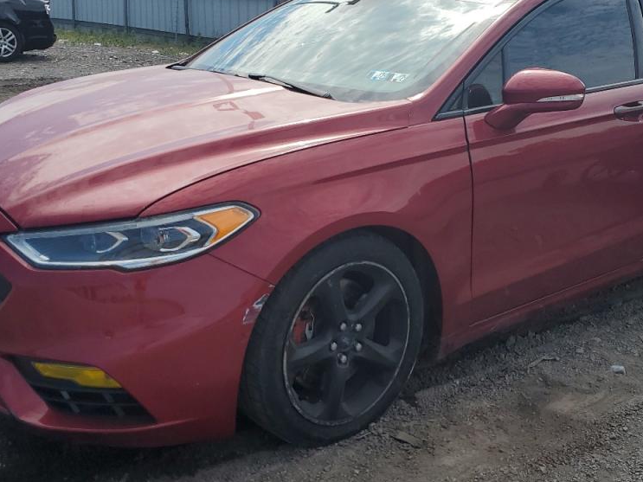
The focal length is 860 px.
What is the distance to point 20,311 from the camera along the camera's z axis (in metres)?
2.45

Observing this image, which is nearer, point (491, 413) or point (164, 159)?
point (164, 159)

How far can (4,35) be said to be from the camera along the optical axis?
14425mm

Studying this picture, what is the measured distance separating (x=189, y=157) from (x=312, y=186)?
15.4 inches

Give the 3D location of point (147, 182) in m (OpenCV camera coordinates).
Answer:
(-0.51, -0.17, 2.55)

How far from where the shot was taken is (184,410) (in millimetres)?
2577

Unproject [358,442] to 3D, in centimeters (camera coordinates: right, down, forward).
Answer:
(13, 71, 301)

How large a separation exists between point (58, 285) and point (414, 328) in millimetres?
1252

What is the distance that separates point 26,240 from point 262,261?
2.21 ft

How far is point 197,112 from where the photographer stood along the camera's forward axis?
3.04m

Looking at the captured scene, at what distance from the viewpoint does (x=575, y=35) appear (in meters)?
3.60

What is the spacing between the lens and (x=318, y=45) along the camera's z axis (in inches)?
144

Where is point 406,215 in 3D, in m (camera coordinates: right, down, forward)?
(0.29, -0.09, 2.89)

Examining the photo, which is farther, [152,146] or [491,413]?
[491,413]

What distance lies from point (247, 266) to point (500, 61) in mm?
1406

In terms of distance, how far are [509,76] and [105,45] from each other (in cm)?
1747

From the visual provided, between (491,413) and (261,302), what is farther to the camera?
(491,413)

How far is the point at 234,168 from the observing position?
2607 millimetres

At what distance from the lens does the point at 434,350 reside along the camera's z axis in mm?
3235

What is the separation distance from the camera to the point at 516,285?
3.35 meters

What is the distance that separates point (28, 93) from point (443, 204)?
6.59 ft
